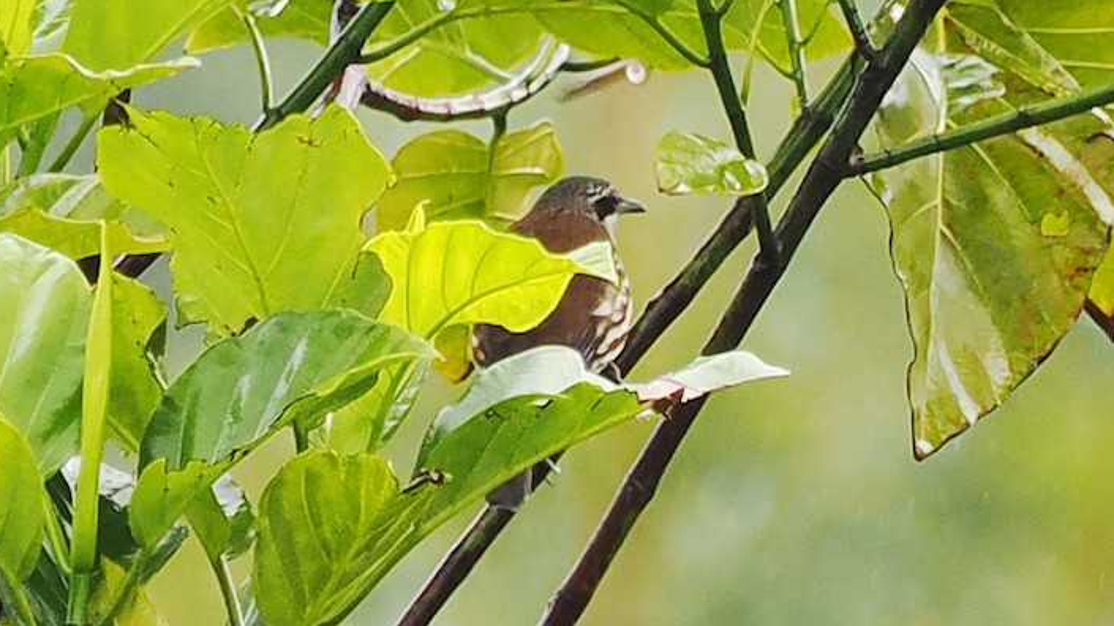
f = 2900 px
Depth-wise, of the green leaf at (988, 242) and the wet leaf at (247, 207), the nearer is the wet leaf.
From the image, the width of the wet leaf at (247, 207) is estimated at 0.3 feet.
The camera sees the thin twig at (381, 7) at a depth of 4.2 feet.
